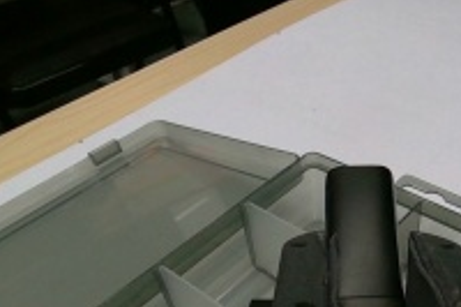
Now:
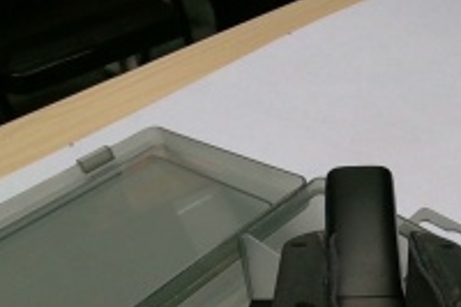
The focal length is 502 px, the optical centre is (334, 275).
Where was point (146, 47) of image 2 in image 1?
[139, 57]
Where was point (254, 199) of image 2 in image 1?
[252, 178]
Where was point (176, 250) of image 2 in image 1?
[184, 227]
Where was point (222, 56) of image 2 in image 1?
[216, 56]
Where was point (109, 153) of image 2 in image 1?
[117, 146]
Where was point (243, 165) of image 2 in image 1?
[241, 148]
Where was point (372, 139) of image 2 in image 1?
[359, 123]
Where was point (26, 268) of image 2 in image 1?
[49, 249]
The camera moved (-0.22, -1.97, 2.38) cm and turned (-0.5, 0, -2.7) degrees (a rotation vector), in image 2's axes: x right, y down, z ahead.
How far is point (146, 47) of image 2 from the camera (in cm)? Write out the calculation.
In image 1: (139, 57)
Lens distortion: small
Corrected for the turn = (139, 57) rotated by (0.5, 0, 2.7) degrees = (149, 43)
Shift in y = 43 - 47 = -4 px, too small to triangulate
Depth ≈ 104.1 cm
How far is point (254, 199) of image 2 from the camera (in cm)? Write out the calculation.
In image 1: (252, 178)
Lens distortion: small
Corrected for the turn = (252, 178) rotated by (0.5, 0, 2.7) degrees = (257, 170)
Shift in y = 170 - 199 = -29 px
Pixels from centre = 170 - 275 = -105 px
Depth = (focal length * move down - pixels from centre * move ahead) / shift = (502 * (-1.97) - (-105) * 2.38) / (-29) = (-988.94 - (-249.9)) / (-29) = -739.04 / (-29) = 25.5 cm
